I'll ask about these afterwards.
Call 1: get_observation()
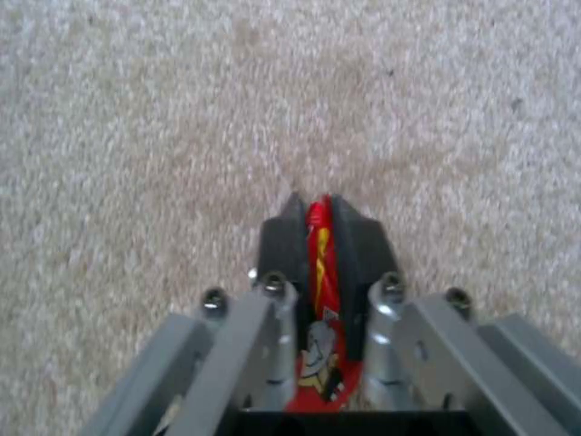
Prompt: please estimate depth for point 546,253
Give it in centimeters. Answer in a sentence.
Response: The estimated depth of point 546,253 from the camera is 15.9 centimeters.

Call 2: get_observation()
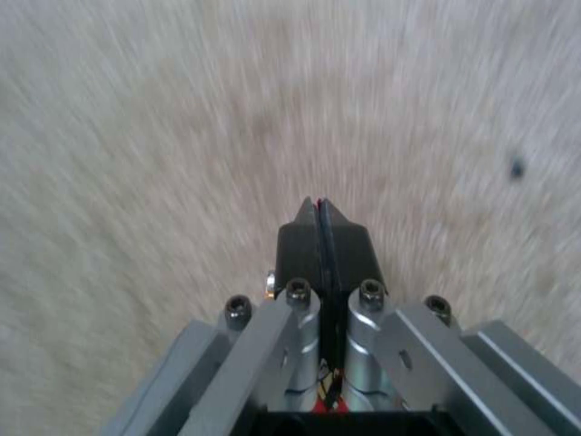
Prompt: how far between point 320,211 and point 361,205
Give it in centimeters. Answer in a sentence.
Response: The estimated distance from point 361,205 to point 320,211 is 5.2 centimeters.

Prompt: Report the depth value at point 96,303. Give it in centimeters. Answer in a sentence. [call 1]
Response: Measured from the camera, point 96,303 is 15.0 centimeters away.

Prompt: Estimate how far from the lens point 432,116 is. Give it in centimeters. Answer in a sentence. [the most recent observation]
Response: The z-distance from the camera to point 432,116 is 18.7 centimeters.

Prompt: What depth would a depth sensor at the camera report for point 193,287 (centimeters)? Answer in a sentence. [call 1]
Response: The picture puts point 193,287 at a depth of 15.4 centimeters.

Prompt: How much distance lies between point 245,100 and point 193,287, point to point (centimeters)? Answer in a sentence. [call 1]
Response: Point 245,100 and point 193,287 are 8.0 centimeters apart.

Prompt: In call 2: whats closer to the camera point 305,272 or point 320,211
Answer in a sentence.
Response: Weighing point 305,272 against point 320,211 for camera distance, the nearer is point 305,272.

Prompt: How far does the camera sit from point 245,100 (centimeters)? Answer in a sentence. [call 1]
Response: In camera coordinates, point 245,100 has a depth of 16.4 centimeters.

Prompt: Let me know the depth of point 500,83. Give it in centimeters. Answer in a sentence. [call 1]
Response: Measured from the camera, point 500,83 is 16.5 centimeters away.

